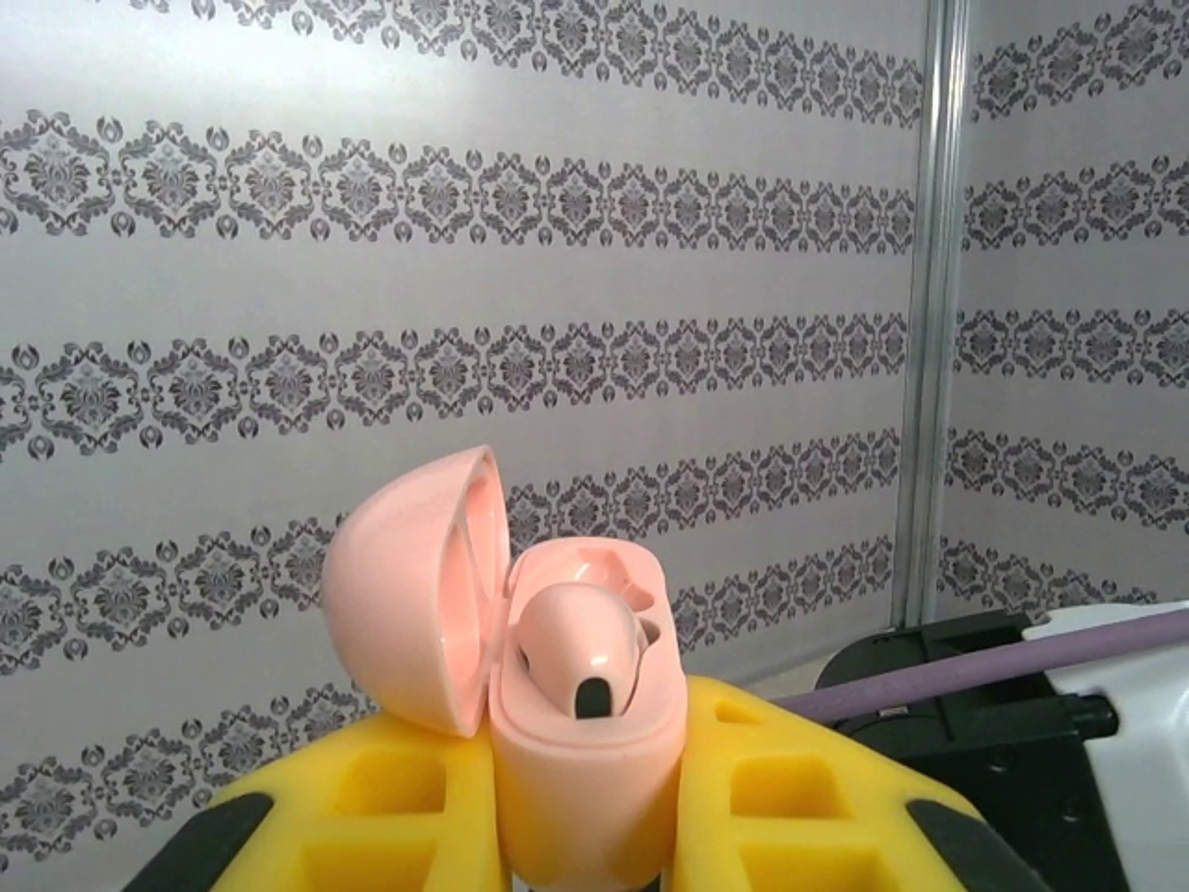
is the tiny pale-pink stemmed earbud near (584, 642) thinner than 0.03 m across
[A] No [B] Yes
B
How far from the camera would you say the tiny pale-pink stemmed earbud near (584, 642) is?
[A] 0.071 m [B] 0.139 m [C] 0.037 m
A
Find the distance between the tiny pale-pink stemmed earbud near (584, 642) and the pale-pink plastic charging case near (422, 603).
0.016 m.
